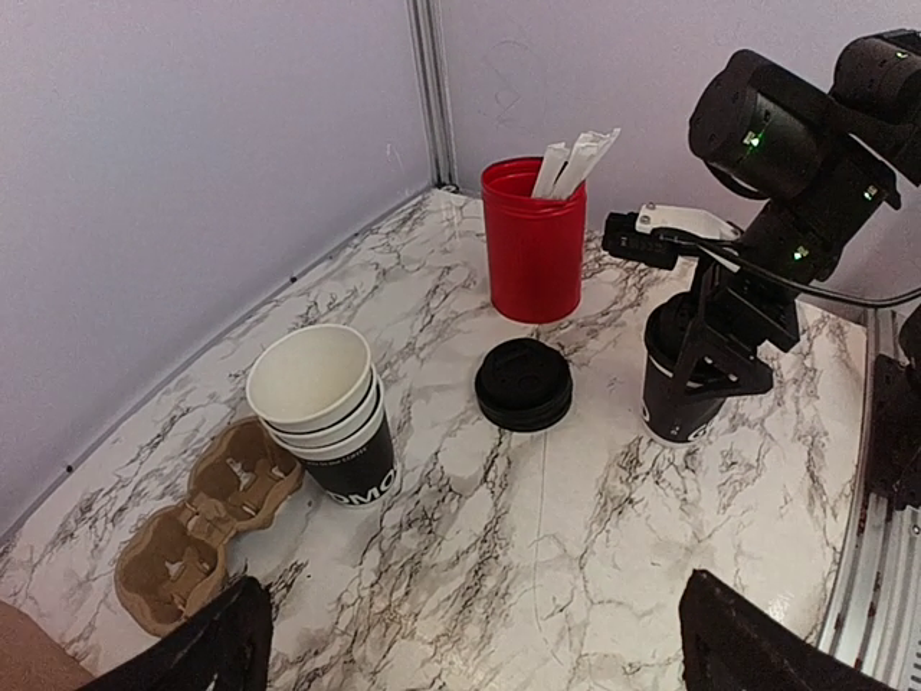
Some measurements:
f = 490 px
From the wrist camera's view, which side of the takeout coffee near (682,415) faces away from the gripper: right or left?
Right
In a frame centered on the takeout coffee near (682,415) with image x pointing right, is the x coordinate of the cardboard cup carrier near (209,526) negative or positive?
Negative
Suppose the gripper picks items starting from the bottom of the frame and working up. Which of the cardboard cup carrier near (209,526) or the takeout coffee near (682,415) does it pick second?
The takeout coffee
